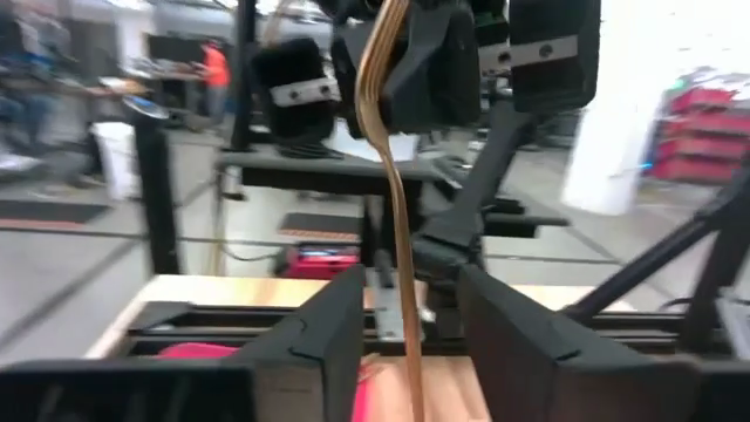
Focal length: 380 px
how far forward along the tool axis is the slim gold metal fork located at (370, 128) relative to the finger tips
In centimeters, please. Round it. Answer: approx. 5 cm
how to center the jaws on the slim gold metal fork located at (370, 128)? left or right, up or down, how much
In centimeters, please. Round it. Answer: left 1 cm, up 4 cm
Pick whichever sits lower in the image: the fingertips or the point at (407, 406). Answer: the point at (407, 406)
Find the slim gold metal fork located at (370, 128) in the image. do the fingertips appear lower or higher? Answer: lower
